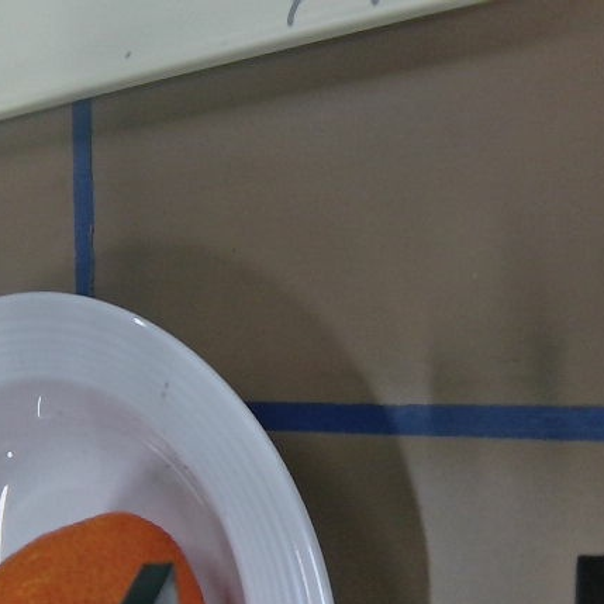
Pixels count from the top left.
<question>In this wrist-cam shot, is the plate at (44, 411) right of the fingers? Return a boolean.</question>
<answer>False</answer>
